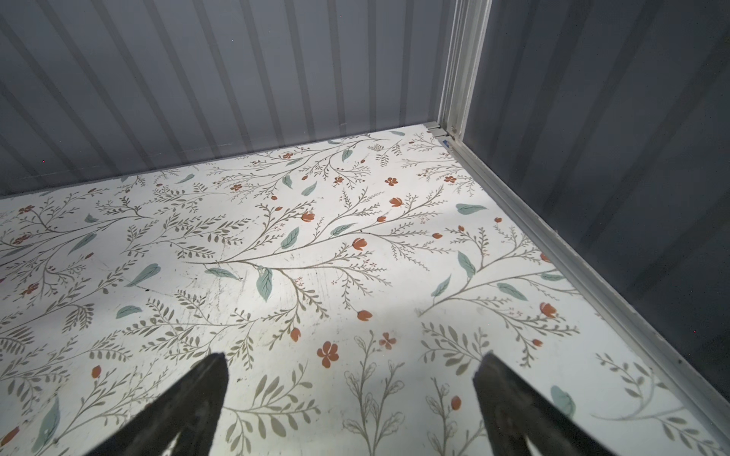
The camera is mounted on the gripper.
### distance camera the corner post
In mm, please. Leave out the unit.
413

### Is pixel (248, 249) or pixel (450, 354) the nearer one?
pixel (450, 354)

